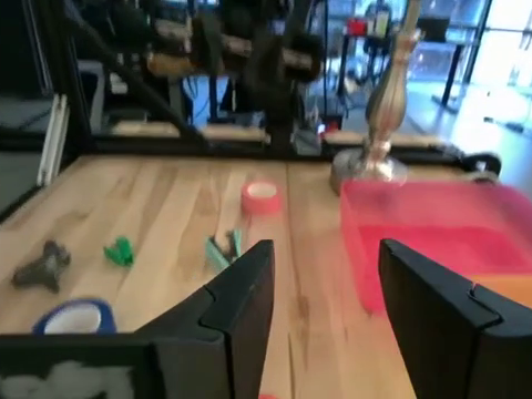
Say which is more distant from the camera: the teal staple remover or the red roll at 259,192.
red roll
